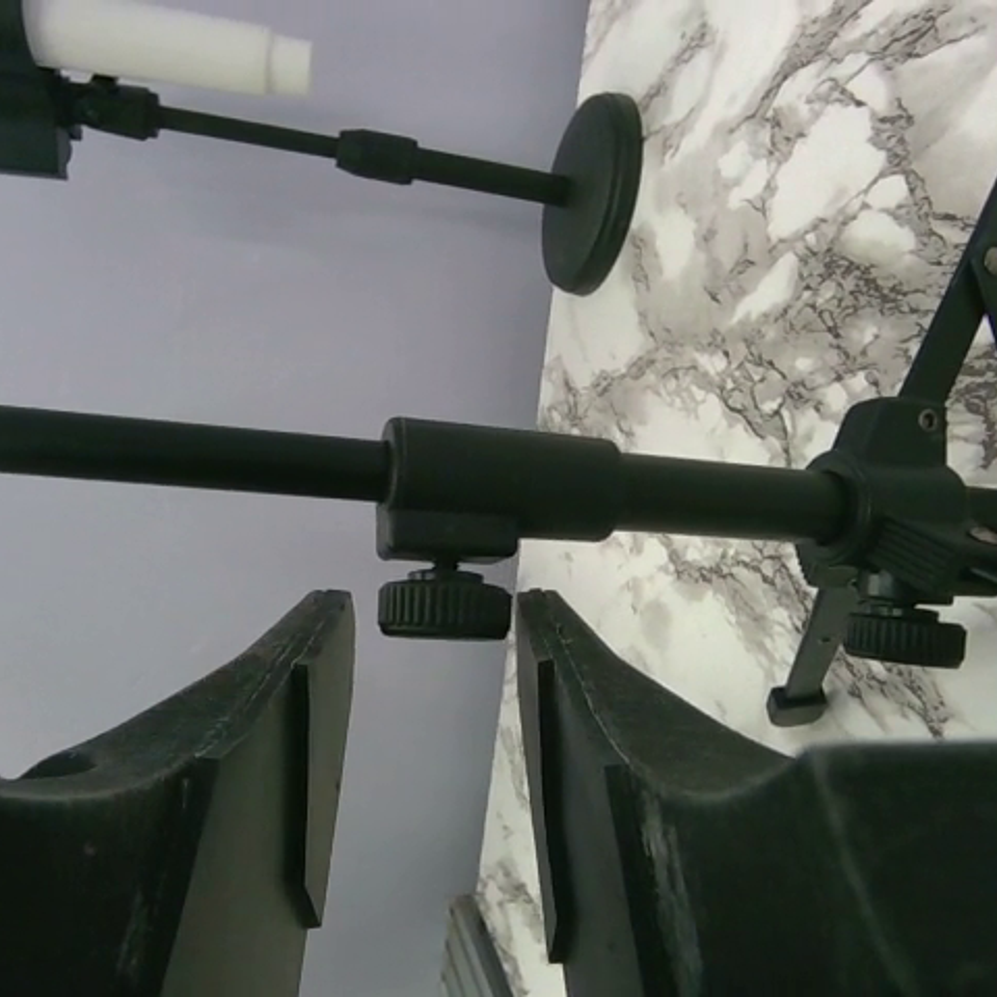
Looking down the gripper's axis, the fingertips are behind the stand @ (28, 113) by 12.3 inches.
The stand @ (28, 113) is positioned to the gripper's left.
